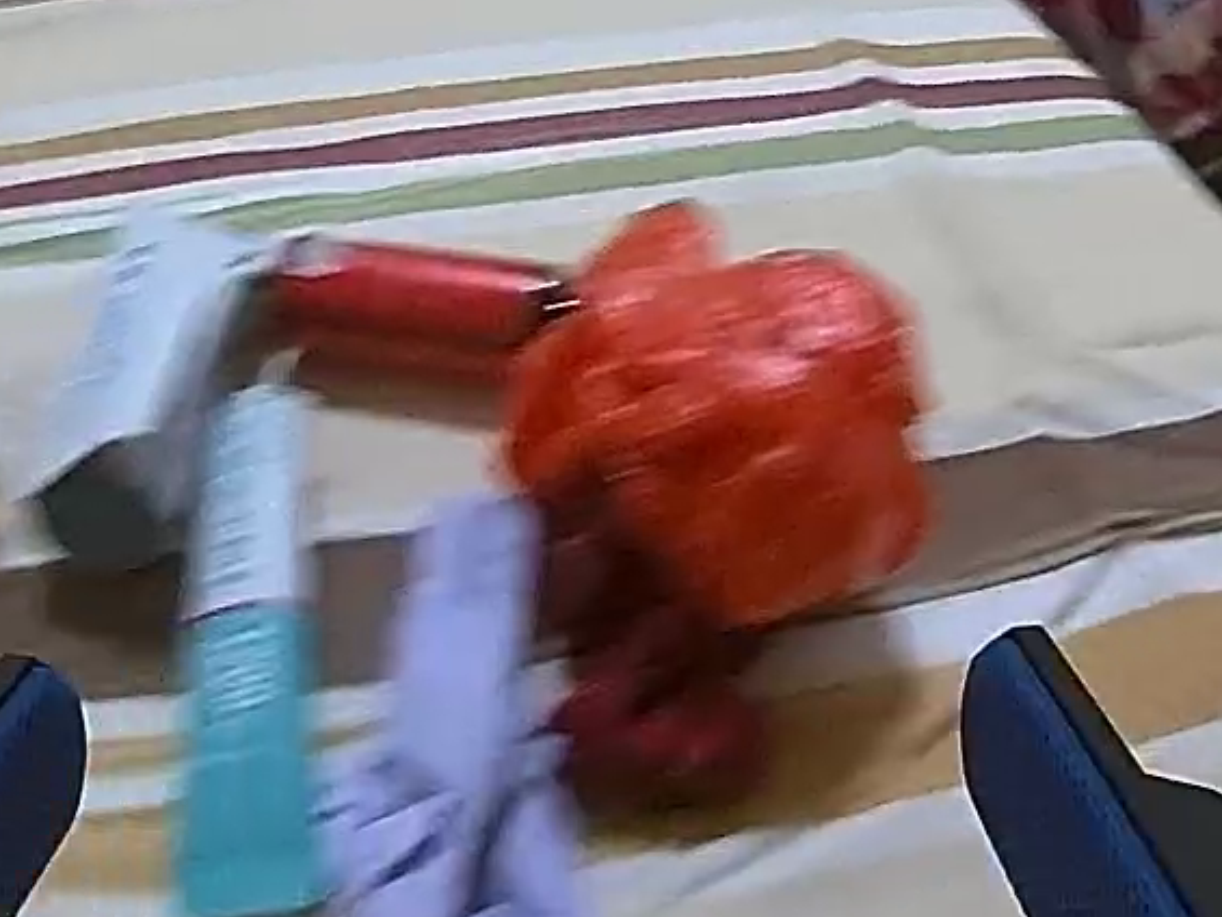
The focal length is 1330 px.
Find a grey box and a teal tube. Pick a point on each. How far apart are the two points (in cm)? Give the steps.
Grey box: at (145, 386), depth ≈ 21.3 cm
Teal tube: at (247, 660), depth ≈ 19.4 cm
Offset in the image plane ≈ 4.5 cm
Depth offset = 21.3 - 19.4 = 1.9 cm
Straight-line distance = √(offset in the image plane² + depth offset²) = √(4.5² + 1.9²) = 4.9 cm
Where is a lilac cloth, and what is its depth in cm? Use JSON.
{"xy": [470, 768], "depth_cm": 16.8}
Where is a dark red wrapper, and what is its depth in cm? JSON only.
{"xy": [673, 719], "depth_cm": 17.9}
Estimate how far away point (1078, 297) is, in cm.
25.5
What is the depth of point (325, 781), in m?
0.188
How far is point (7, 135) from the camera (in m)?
0.334
